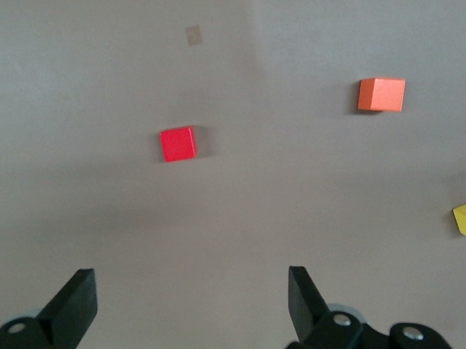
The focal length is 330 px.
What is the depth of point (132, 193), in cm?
57.2
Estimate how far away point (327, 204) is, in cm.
57.5
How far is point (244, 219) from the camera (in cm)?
57.9
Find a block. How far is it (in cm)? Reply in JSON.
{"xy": [381, 94], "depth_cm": 49.7}
